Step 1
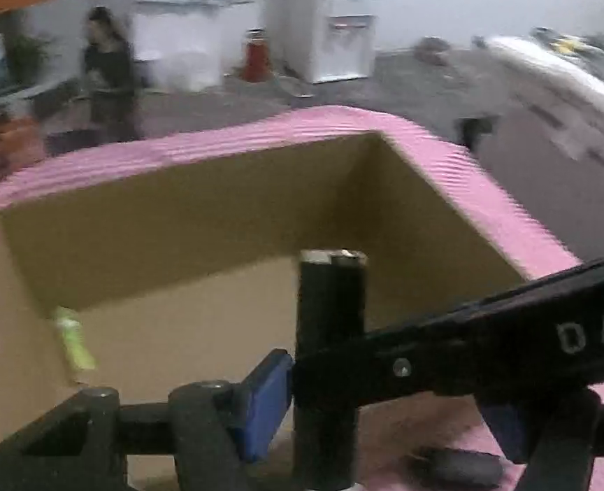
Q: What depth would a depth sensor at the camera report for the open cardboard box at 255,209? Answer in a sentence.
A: The open cardboard box at 255,209 appears at a camera distance of 42.0 cm.
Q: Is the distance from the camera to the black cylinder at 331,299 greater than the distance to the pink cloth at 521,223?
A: Nope
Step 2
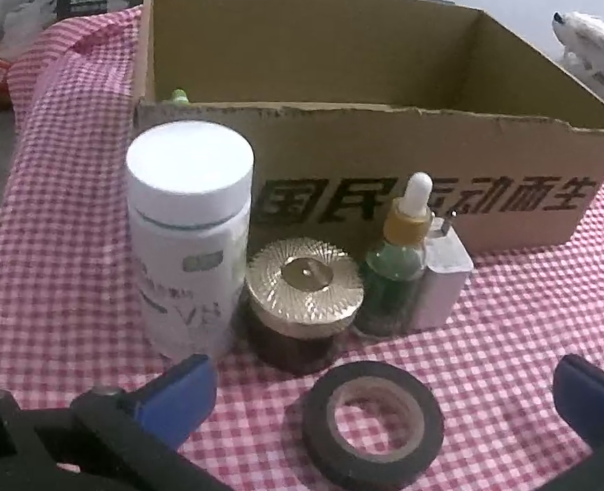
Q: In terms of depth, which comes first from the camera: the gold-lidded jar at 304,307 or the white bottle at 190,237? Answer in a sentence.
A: Of the gold-lidded jar at 304,307 and the white bottle at 190,237, nearest the camera position is the white bottle.
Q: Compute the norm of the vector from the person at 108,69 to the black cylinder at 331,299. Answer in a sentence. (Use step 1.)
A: distance from the person at 108,69 to the black cylinder at 331,299 is roughly 114.1 cm
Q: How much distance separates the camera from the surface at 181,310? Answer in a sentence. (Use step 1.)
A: By my estimate, the surface at 181,310 is 40.8 cm from the camera.
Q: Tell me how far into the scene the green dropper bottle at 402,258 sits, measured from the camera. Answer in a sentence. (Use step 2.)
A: Measured from the camera, the green dropper bottle at 402,258 is 24.7 cm away.
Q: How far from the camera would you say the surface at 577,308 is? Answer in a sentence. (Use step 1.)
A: The camera depth at the surface at 577,308 is 8.0 cm.
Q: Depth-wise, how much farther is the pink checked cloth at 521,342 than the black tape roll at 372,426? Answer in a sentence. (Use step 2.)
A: Seen from the camera, the pink checked cloth at 521,342 lies further off than the black tape roll at 372,426 by about 5.0 cm.
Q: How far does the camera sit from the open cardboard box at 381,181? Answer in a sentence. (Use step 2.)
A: The depth of the open cardboard box at 381,181 is 27.4 cm.
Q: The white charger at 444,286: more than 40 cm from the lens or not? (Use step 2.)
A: Nope
